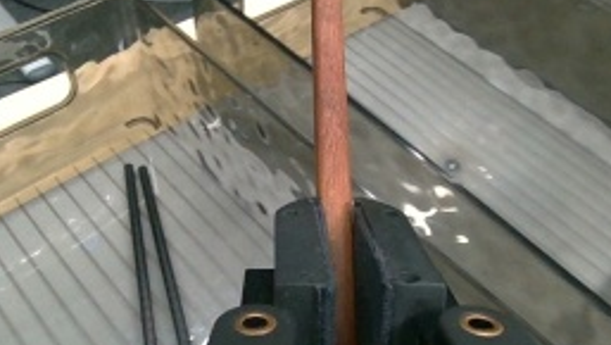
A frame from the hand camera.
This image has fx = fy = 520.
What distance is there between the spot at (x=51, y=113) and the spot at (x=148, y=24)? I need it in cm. I get 6.0 centimetres.
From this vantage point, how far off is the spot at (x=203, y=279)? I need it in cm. Its depth is about 22.3 centimetres.
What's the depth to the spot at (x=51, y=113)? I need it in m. That's 0.233 metres.
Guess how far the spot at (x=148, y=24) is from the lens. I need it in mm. It's roughly 228 millimetres from the lens.
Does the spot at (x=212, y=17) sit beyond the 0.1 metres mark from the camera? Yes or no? yes
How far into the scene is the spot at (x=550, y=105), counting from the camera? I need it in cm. Close to 31.3 centimetres.
